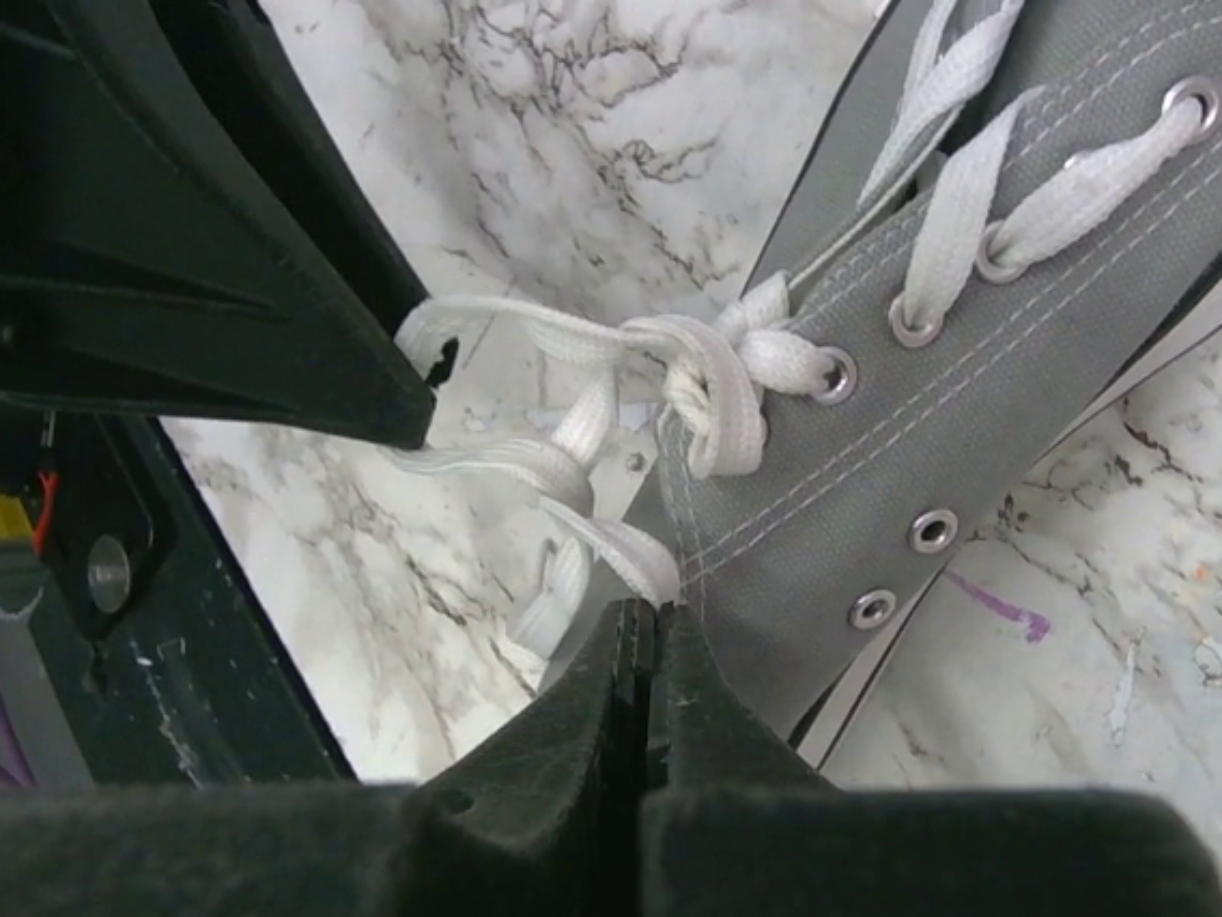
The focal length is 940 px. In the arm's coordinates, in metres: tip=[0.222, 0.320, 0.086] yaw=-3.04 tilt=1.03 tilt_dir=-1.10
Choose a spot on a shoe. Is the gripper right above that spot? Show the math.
Shoe: at (1106, 143)
Where the gripper would land: (837, 599)
Offset right in the image ≈ 0.065 m
Offset up in the image ≈ 0.070 m
Image right, in the arm's axes = (cos(yaw), sin(yaw)) = (cos(-3.04), sin(-3.04)) = (-0.995, -0.101)
Image up, in the arm's axes = (-sin(yaw), cos(yaw)) = (0.101, -0.995)
Move = offset right × image right + offset up × image up = 0.065 × (-0.995, -0.101) + 0.070 × (0.101, -0.995) = (-0.058, -0.076) m
New position = tip + move = (0.222, 0.320) + (-0.058, -0.076) = (0.164, 0.244) m
Length of the move = √((-0.058)² + (-0.076)²) = 0.096 m
Lined up (within 0.02 m)? 0.096 ≥ 0.02, so no
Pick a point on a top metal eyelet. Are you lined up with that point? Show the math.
Top metal eyelet: at (1197, 89)
Where the gripper would land: (837, 599)
Offset right in the image ≈ 0.077 m
Offset up in the image ≈ 0.077 m
Image right, in the arm's axes = (cos(yaw), sin(yaw)) = (cos(-3.04), sin(-3.04)) = (-0.995, -0.101)
Image up, in the arm's axes = (-sin(yaw), cos(yaw)) = (0.101, -0.995)
Move = offset right × image right + offset up × image up = 0.077 × (-0.995, -0.101) + 0.077 × (0.101, -0.995) = (-0.069, -0.084) m
New position = tip + move = (0.222, 0.320) + (-0.069, -0.084) = (0.153, 0.236) m
Length of the move = √((-0.069)² + (-0.084)²) = 0.109 m
Lined up (within 0.02 m)? 0.109 ≥ 0.02, so no
